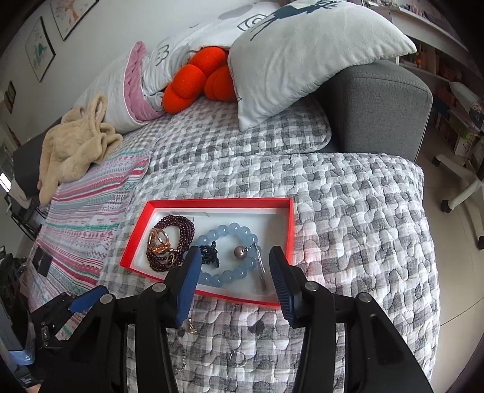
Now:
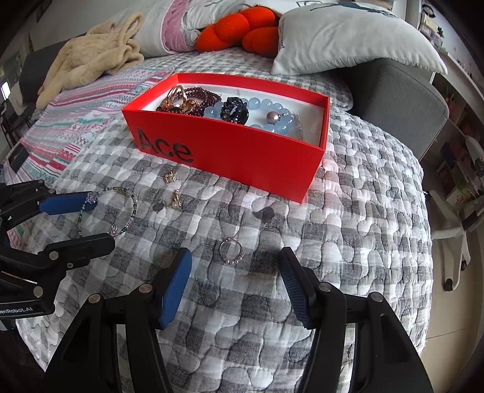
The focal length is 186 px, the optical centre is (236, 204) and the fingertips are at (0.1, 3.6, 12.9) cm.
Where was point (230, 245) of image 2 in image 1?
[237, 355]
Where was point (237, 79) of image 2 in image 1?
[201, 202]
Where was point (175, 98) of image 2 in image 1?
[158, 233]
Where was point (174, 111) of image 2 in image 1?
[160, 260]
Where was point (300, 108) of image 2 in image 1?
[266, 218]
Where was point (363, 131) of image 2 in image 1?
[346, 181]
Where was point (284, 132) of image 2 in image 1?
[252, 269]
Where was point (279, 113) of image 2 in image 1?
[245, 245]
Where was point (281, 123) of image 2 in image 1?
[248, 259]
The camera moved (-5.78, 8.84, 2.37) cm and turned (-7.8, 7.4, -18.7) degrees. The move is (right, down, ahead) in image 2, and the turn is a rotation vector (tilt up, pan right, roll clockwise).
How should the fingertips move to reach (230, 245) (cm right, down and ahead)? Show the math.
In image 1: (237, 355)
Lens distortion: too large to triangulate
Depth: about 12.8 cm
Right of the camera = (x - centre x) * depth / focal length = (230 - 236) * 12.8 / 186 = -0.4 cm
Down from the camera = (y - centre y) * depth / focal length = (245 - 204) * 12.8 / 186 = 2.8 cm
Offset = (right, down, depth) - fingertips = (-0.4, 2.8, 12.8) - (0.1, 3.6, 12.9) = (-0.5, -0.8, -0.1) cm
Between the fingers? yes
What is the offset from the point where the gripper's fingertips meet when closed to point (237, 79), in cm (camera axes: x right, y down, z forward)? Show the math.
In image 1: (201, 202)
Lens distortion: too large to triangulate
Depth: about 16.7 cm
Right of the camera: about 0.1 cm
Down from the camera: about -13.3 cm
Offset = (right, down, depth) - fingertips = (0.1, -13.3, 16.7) - (0.1, 3.6, 12.9) = (0.0, -16.9, 3.8) cm
Between the fingers? no
